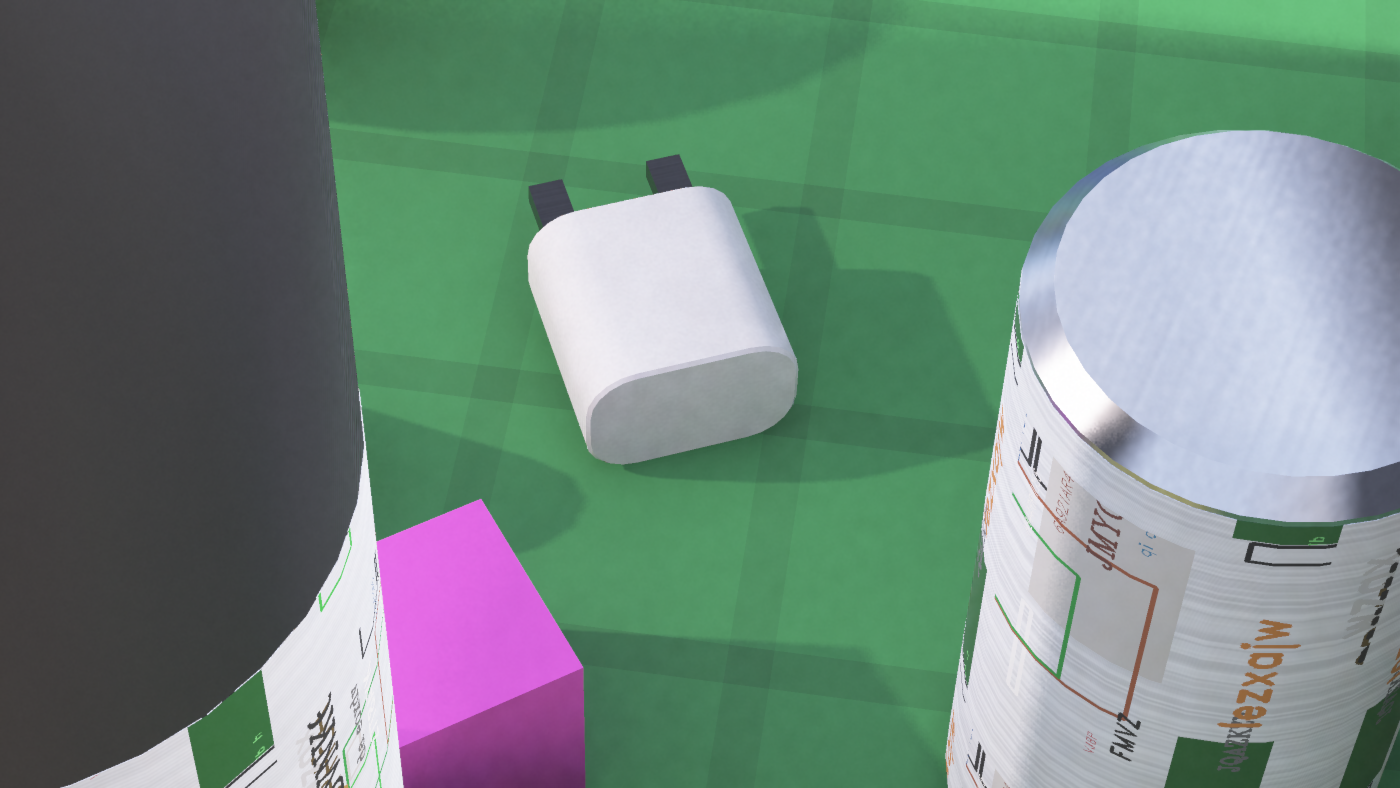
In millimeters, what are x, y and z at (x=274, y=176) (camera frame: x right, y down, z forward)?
(-38, -19, 269)

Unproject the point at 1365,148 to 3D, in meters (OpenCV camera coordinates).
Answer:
(0.126, -0.046, 0.572)

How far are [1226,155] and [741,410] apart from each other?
13.6cm

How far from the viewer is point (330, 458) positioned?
1.011 feet

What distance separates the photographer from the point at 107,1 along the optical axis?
244 millimetres

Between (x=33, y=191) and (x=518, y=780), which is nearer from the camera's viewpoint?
(x=33, y=191)

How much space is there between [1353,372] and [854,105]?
209mm

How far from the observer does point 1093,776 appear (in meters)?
0.43

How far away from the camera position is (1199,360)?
38.1cm

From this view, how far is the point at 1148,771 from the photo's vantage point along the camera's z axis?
0.42 metres

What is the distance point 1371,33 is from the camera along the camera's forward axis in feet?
1.94

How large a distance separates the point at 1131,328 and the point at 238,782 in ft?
0.43

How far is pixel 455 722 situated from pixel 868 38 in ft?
0.64

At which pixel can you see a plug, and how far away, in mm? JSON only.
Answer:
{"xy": [658, 318], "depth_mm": 510}

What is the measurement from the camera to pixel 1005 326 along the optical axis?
0.54 metres

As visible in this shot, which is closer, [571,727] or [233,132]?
[233,132]

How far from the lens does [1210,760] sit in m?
0.41

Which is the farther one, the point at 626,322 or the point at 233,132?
the point at 626,322
